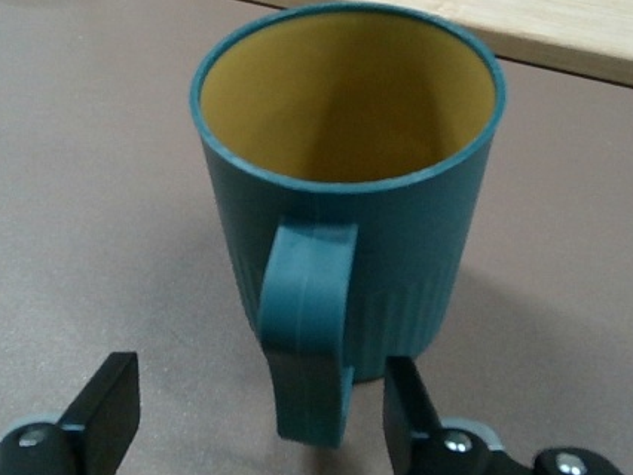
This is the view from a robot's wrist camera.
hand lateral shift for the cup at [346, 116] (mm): right by 27
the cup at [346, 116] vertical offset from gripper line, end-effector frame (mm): up by 81
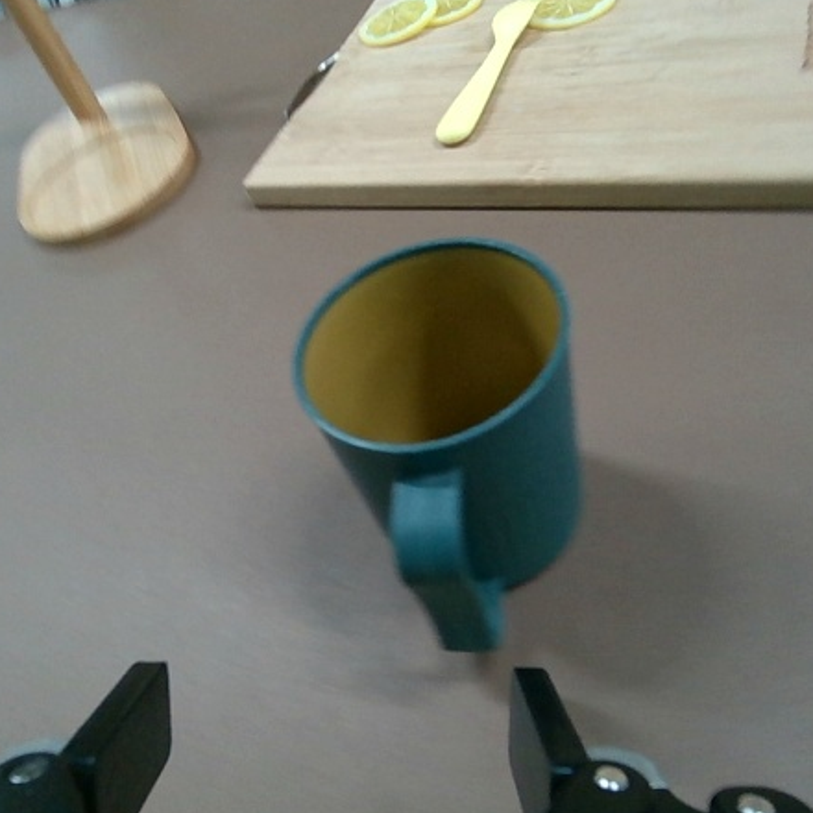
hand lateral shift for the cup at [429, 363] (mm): right by 26
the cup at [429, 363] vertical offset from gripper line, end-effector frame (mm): up by 83
